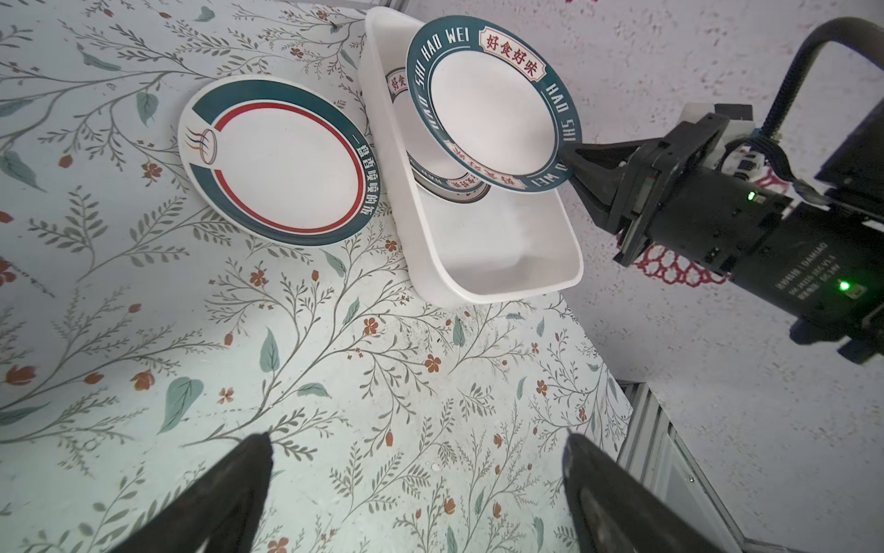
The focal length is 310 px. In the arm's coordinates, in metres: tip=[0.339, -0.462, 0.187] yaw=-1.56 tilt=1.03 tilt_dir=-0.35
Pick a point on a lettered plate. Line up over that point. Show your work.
Lettered plate: at (277, 160)
Where the gripper would land: (300, 442)
Gap right in the picture ≈ -0.061 m
Gap up in the picture ≈ 0.232 m
Picture right, in the arm's axes = (cos(yaw), sin(yaw)) = (cos(-1.56), sin(-1.56)) = (0.011, -1.000)
Picture up, in the arm's axes = (-sin(yaw), cos(yaw)) = (1.000, 0.011)
Move = gap right · picture right + gap up · picture up = -0.061 · (0.011, -1.000) + 0.232 · (1.000, 0.011) = (0.231, 0.064) m
Target = tip + move = (0.339, -0.462) + (0.231, 0.064) = (0.570, -0.398) m
Distance to move = √(0.231² + 0.064²) = 0.240 m
Already lined up (within 0.02 m)? 0.240 ≥ 0.02, so no
